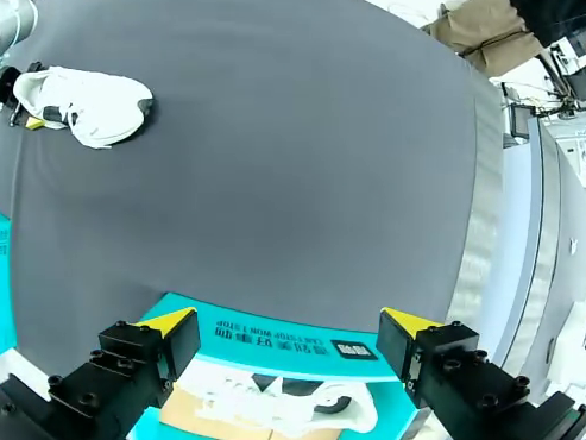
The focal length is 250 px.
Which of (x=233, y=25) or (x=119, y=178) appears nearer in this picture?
(x=119, y=178)

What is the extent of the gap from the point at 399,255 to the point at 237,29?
473mm

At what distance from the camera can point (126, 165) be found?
30.6 cm

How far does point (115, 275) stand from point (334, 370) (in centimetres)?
32.8

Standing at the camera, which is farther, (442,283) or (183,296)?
(442,283)

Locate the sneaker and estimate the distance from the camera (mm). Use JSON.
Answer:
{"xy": [92, 105], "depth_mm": 230}

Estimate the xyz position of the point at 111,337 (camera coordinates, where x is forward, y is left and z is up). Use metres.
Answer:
(0.064, 0.064, -0.041)

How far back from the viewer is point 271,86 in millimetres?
344

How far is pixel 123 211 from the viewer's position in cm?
30.6

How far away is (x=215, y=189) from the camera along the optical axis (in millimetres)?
332

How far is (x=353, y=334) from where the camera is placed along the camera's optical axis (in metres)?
0.35

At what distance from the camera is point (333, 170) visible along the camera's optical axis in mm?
362

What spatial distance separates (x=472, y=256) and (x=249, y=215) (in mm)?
445

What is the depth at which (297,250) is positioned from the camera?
1.156 ft

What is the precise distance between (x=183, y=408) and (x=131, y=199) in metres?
0.36

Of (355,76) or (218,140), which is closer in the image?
(218,140)

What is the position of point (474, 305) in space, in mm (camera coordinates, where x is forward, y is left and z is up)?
(429, -405, -190)

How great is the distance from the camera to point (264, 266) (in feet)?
1.13
